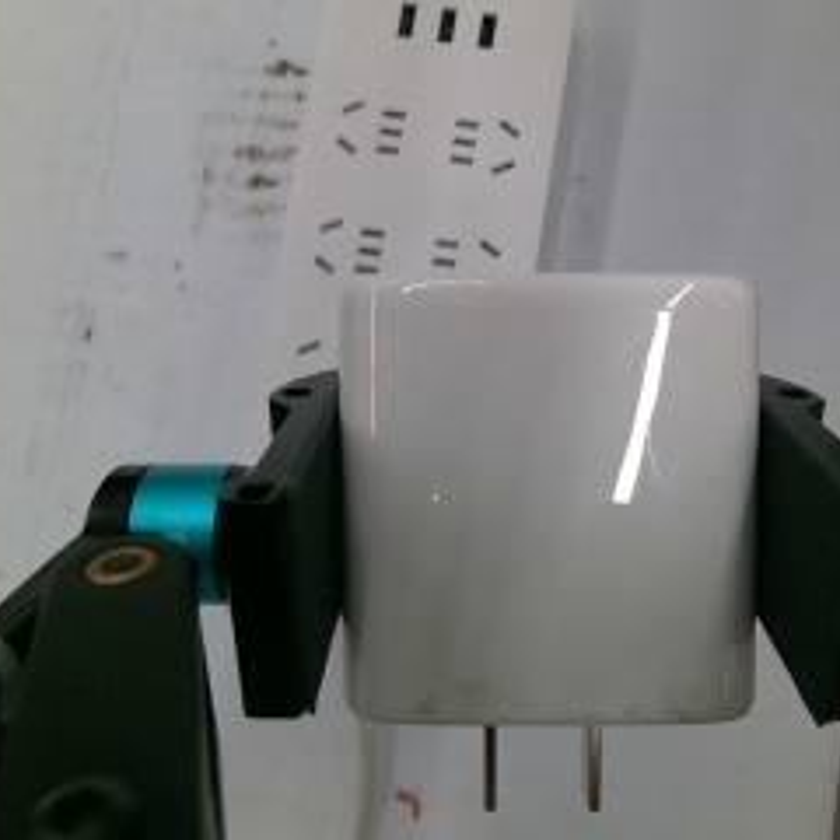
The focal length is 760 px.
Query: Suppose you stand behind the camera facing the same way. Which shoulder, left or right, is the small white plug adapter at x=547, y=393 farther from? Format: JSON
Result: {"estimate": "left"}
Query: Is `depth(the small white plug adapter at x=547, y=393) - depth(the power strip at x=439, y=75)` negative or positive? Format: JSON
Result: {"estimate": "negative"}
Query: For a time-of-flight sensor at the lens, would the small white plug adapter at x=547, y=393 or the power strip at x=439, y=75 return its echo later? Answer the small white plug adapter at x=547, y=393 or the power strip at x=439, y=75. Format: JSON
Result: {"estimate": "the power strip"}
